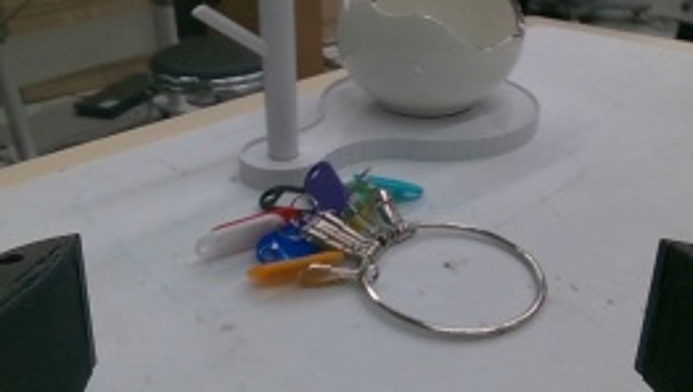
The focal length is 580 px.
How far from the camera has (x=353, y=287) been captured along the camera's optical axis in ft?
0.90

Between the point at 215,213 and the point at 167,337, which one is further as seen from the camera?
the point at 215,213

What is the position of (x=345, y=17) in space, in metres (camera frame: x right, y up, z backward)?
(-0.002, 0.124, -0.410)

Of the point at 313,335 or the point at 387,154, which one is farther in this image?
the point at 387,154

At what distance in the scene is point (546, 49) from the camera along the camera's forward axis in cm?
65.8

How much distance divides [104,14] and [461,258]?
1980 mm

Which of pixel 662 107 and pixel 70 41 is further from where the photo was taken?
pixel 70 41

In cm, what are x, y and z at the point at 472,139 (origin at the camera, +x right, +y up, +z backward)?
(8.4, 3.8, -39.9)

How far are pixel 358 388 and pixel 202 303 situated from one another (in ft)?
0.28

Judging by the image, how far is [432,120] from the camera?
0.43 m

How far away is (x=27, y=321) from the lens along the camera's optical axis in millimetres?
70

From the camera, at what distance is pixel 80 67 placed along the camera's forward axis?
5.811 feet

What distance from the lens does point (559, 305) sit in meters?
0.27

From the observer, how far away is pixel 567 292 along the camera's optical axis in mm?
273

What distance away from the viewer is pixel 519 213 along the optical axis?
0.34 metres

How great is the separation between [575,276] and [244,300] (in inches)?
6.29

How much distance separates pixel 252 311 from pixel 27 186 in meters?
0.20
